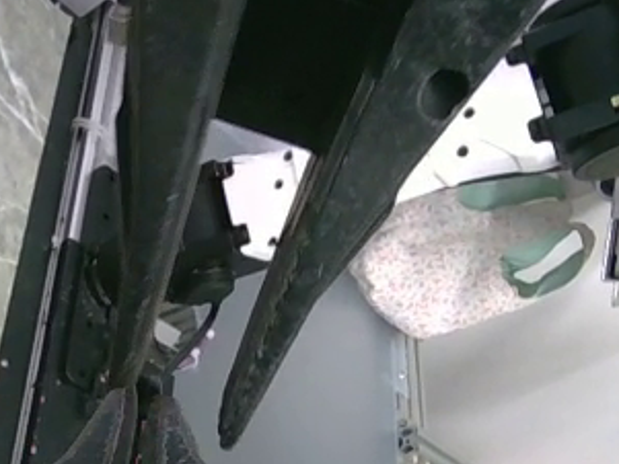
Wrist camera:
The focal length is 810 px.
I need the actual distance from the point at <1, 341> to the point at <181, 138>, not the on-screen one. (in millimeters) 431 millimetres.
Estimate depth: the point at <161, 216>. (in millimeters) 143 millimetres.
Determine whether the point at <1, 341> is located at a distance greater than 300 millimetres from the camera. Yes.
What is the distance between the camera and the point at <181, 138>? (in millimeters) 141 millimetres.
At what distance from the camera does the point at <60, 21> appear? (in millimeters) 700 millimetres.
